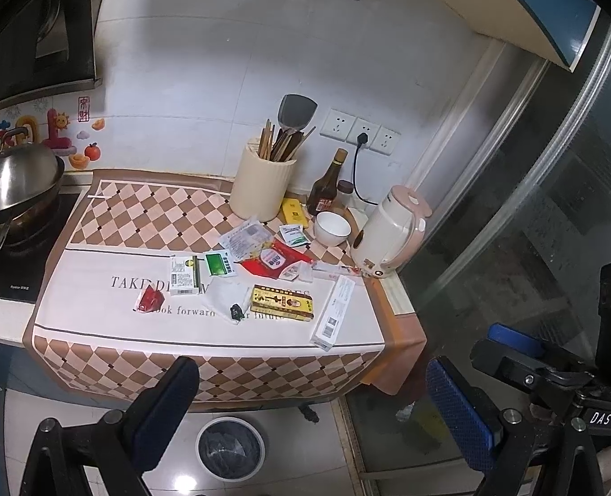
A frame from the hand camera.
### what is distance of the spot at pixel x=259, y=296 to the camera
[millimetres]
607 millimetres

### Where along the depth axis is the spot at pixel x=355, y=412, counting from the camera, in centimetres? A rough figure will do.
113 centimetres

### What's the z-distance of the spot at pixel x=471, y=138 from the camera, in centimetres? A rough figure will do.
71 centimetres

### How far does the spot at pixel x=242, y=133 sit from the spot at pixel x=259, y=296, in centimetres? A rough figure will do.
50 centimetres

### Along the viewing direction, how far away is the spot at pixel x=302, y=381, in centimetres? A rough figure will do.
67 centimetres

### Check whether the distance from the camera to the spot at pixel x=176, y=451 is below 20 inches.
No

